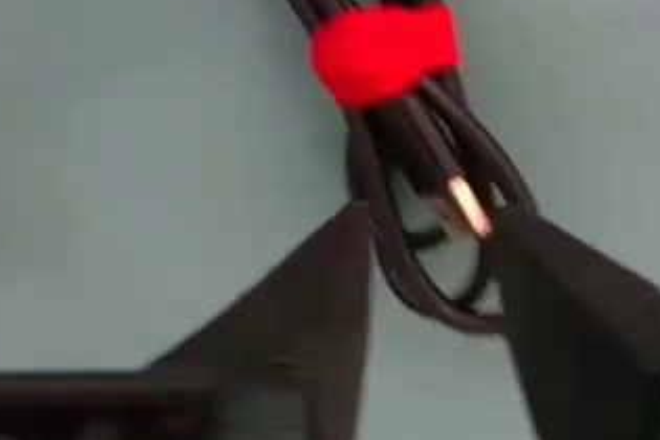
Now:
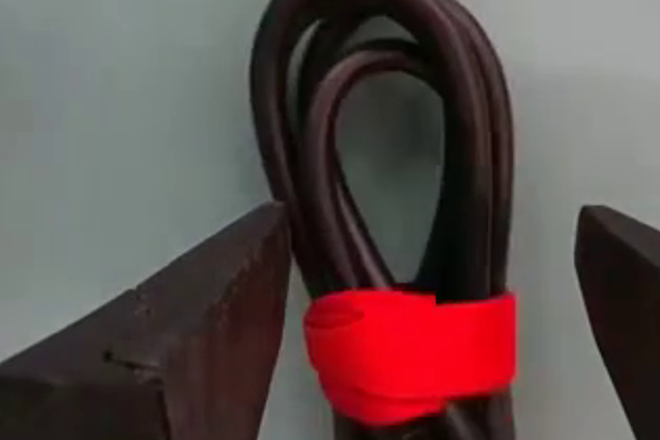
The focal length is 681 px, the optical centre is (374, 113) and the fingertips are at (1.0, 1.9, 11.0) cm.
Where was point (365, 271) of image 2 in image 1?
[344, 3]
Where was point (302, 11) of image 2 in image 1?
out of view
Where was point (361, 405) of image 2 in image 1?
[358, 90]
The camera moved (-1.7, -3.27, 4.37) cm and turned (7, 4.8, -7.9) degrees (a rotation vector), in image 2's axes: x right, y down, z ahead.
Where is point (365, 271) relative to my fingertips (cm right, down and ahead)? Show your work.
Match in image 1: (344, 3)
Lens distortion: small
Corrected for the turn = (344, 3) rotated by (-7, -4.8, 7.9) degrees = (297, 80)
Disparity in y = 80 - 271 = -191 px
Pixels from centre = 80 - 113 = -33 px
Depth = (focal length × move down - pixels from centre × move ahead) / disparity = (681 × (-3.27) - (-33) × 4.37) / (-191) = (-2226.87 - (-144.21)) / (-191) = -2082.66 / (-191) = 10.9 cm
Right of the camera = (x - centre x) × depth / focal length = (365 - 374) × 10.9 / 681 = -0.1 cm
Down from the camera = (y - centre y) × depth / focal length = (271 - 113) × 10.9 / 681 = 2.5 cm
Offset = (right, down, depth) - fingertips = (-0.1, 2.5, 10.9) - (1.0, 1.9, 11.0) = (-1.1, 0.6, -0.1) cm
Would closing now pinch that exact spot? yes
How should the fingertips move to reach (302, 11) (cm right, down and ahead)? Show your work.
Match in image 1: out of view, so can't triangulate
Depth by eye ≈ 11.1 cm
Right of the camera = (x - centre x) × depth / focal length = (302 - 374) × 11.1 / 681 = -1.2 cm
Down from the camera = (y - centre y) × depth / focal length = (11 - 113) × 11.1 / 681 = -1.7 cm
Offset = (right, down, depth) - fingertips = (-1.2, -1.7, 11.1) - (1.0, 1.9, 11.0) = (-2.2, -3.6, 0.1) cm
Would closing now pinch that exact spot? no
